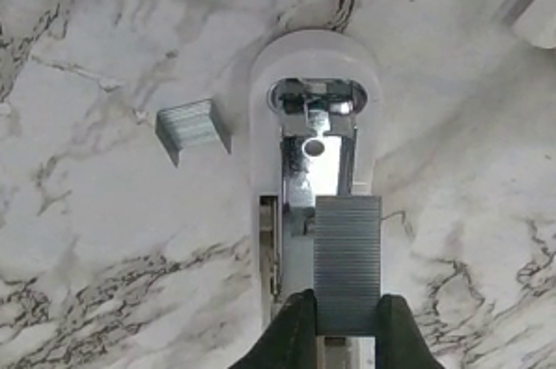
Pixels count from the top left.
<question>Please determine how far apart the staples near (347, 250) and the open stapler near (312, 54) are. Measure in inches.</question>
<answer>1.5 in</answer>
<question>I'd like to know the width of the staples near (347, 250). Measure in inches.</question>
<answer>0.5 in</answer>
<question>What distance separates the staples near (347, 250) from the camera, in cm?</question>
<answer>13.9 cm</answer>
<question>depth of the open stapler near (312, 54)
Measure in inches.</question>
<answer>5.5 in</answer>
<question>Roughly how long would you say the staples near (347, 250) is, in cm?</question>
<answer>2.7 cm</answer>
